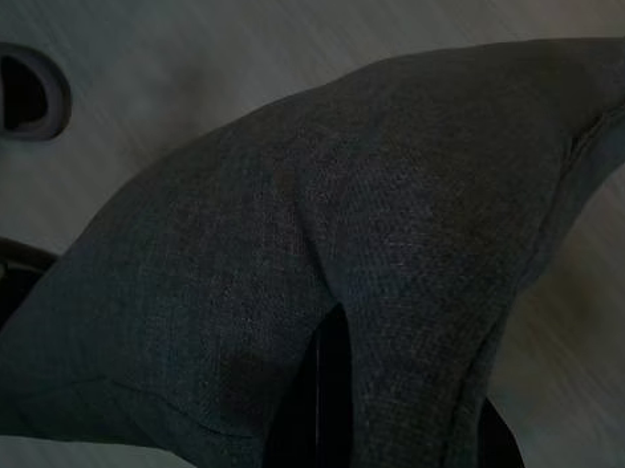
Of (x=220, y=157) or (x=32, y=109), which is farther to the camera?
(x=32, y=109)

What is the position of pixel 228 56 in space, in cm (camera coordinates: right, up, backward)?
(-9.7, 20.4, -62.9)

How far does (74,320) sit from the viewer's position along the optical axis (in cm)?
16.8

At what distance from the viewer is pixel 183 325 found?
12.6 centimetres

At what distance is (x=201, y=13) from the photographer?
0.632 m

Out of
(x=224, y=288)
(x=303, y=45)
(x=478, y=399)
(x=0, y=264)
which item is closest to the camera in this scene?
(x=478, y=399)

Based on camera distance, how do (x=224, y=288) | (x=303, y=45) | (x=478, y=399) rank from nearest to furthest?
(x=478, y=399), (x=224, y=288), (x=303, y=45)

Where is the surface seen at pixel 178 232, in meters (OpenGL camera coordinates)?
(-0.034, 0.000, -0.136)

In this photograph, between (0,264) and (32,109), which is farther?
(32,109)

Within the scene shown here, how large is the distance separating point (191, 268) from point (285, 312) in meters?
0.029

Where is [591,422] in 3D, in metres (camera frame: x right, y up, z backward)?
(0.292, -0.198, -0.554)

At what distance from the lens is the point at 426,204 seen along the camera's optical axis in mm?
86

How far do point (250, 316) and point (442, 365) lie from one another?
57 mm

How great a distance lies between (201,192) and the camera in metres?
0.140

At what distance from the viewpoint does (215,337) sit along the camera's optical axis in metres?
0.120

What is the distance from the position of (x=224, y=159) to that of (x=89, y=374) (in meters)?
0.079

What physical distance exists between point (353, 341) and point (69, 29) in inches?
27.66

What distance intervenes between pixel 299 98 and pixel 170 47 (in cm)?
54.6

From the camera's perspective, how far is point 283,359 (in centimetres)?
11.3

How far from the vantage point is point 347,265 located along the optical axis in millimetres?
91

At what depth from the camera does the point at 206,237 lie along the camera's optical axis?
130mm

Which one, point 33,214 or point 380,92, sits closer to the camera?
point 380,92

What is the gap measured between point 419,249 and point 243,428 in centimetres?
6.1
